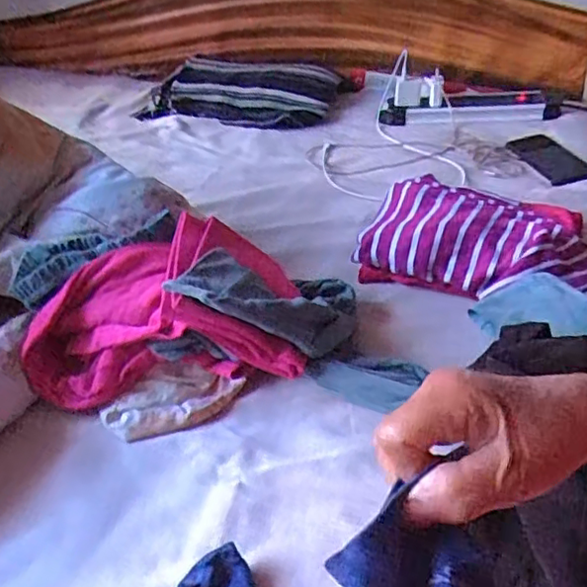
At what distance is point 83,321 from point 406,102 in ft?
2.67

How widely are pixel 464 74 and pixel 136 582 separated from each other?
1204mm

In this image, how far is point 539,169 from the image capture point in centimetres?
105.1

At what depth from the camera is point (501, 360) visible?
529 mm

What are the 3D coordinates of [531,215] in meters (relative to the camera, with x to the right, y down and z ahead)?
(0.322, -0.105, 0.836)

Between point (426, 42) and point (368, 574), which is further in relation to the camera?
point (426, 42)

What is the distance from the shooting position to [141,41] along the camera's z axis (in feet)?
5.19

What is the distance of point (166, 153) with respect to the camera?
117.6cm

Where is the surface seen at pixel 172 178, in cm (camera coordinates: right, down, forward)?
(-21.9, -20.8, 111.4)

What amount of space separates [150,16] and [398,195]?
0.98 metres

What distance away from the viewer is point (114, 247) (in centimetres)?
69.2

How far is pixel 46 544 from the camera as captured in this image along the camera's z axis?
0.53 metres

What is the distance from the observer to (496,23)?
1232 millimetres

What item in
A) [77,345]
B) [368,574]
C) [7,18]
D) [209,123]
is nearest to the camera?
[368,574]

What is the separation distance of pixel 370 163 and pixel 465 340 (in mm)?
506

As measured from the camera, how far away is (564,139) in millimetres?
1131

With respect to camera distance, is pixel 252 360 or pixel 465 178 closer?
pixel 252 360

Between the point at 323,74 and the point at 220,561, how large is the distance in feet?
3.44

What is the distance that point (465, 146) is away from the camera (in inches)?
43.87

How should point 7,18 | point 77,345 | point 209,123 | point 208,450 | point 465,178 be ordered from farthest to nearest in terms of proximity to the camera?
point 7,18, point 209,123, point 465,178, point 77,345, point 208,450

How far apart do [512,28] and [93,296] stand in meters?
1.02

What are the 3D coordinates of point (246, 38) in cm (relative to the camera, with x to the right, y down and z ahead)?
(-11.4, -62.0, 149.9)

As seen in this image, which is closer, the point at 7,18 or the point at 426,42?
the point at 426,42
